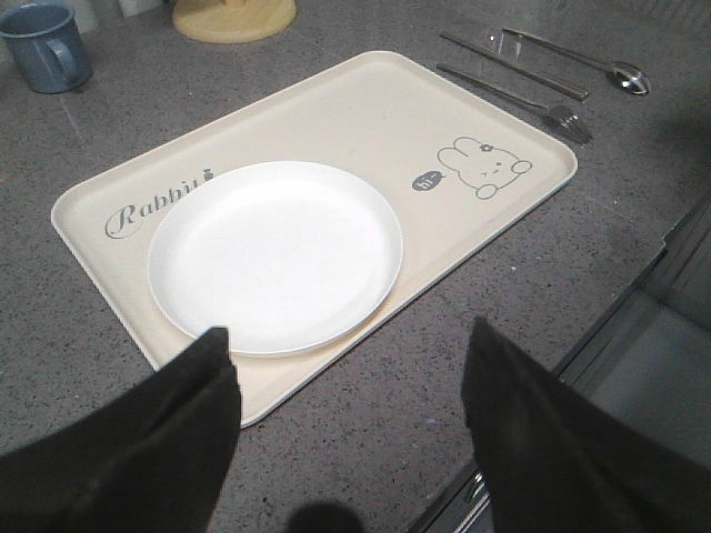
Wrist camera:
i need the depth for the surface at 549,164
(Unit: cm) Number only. 47.6
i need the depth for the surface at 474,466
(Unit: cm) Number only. 30.8
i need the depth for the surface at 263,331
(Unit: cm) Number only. 36.5
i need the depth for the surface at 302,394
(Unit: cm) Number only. 33.9
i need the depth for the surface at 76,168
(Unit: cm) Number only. 49.0
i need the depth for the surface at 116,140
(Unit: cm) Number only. 51.5
